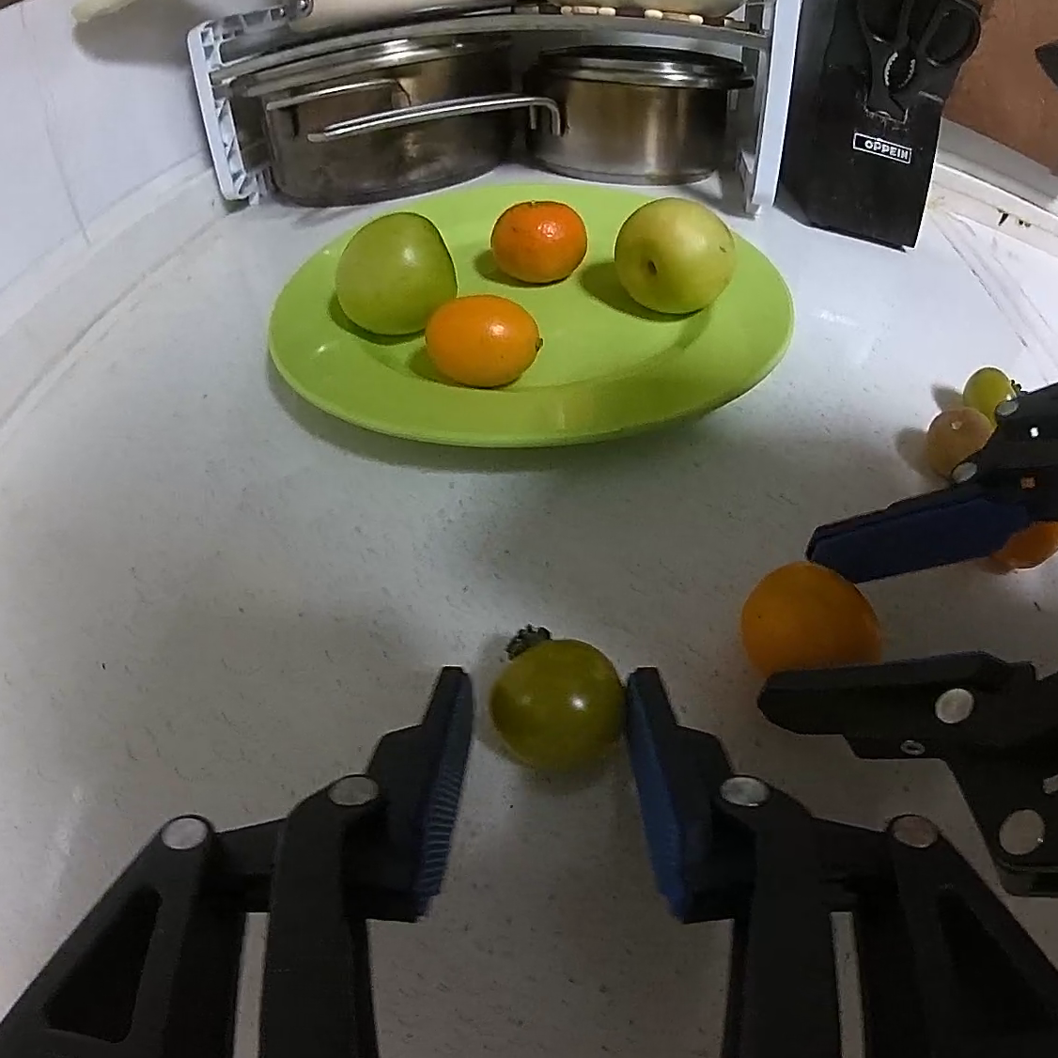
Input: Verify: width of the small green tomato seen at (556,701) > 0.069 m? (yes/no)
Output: No.
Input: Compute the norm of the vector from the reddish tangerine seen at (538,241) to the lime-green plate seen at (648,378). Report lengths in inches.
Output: Around 3.5 in, point to point.
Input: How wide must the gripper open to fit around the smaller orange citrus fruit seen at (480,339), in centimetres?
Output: Best guess: 3.9 cm.
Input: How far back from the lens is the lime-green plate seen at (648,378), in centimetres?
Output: That's 18.8 cm.
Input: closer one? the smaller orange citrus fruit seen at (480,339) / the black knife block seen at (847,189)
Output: the smaller orange citrus fruit
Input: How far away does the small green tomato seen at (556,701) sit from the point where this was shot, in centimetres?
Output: Roughly 11.0 cm.
